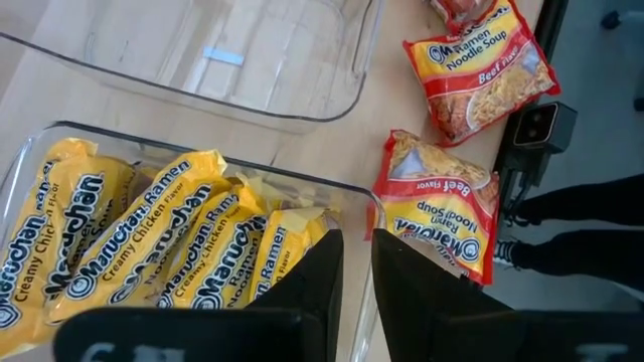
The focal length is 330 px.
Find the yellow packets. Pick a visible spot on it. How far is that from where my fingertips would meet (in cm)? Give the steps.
Where the fingertips would meet: at (355, 241), depth ≈ 11.0 cm
Yellow packets: at (151, 246), depth ≈ 20.1 cm
Forward = object depth − fingertip depth = 20.1 − 11.0 = 9.1 cm
Right of the fingertips ≈ -11.8 cm
Down from the fingertips ≈ 2.0 cm
Total distance = √(forward² + right² + down²) = √(9.1² + (-11.8)² + 2.0²) = 15.0 cm
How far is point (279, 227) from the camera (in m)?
0.22
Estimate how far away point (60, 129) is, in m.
0.20
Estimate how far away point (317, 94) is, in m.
0.34
